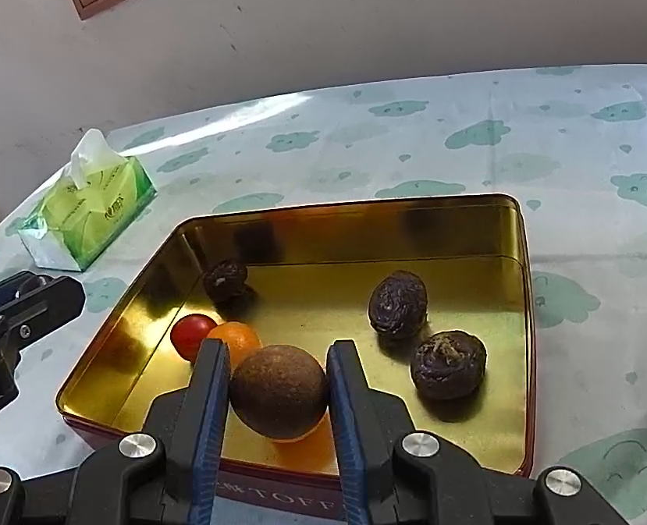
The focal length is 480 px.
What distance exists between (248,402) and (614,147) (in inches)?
15.20

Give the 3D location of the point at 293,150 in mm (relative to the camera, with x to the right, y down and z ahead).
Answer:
(-31, -118, 501)

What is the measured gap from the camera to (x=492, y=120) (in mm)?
437

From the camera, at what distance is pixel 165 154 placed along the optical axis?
0.610m

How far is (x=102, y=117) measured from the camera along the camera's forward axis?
0.979 m

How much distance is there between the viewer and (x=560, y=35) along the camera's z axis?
1.802 feet

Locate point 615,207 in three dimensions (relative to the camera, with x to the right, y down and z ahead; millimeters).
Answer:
(211, -35, 299)

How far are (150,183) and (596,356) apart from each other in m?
0.457

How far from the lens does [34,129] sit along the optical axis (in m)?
1.107

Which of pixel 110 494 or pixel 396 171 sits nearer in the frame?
pixel 110 494

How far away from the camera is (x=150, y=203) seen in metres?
0.502

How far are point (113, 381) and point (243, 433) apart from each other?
92 millimetres

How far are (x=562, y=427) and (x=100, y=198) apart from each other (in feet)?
1.441

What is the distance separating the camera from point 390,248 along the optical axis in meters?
0.314

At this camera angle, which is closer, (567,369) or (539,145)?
(567,369)

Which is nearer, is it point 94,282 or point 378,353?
point 378,353

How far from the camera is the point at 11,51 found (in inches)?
36.99
